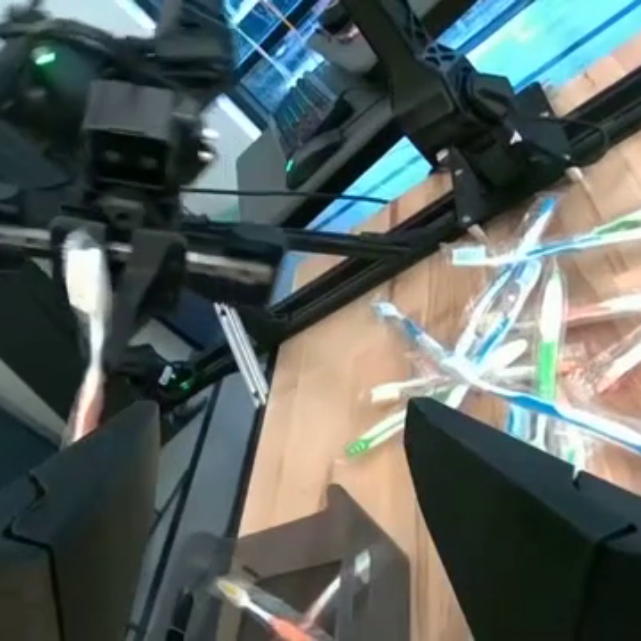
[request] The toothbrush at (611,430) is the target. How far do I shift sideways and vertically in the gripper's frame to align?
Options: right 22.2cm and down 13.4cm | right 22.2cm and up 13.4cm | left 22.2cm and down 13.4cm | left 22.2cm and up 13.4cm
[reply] right 22.2cm and down 13.4cm
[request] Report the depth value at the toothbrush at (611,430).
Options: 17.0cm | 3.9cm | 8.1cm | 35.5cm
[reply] 35.5cm
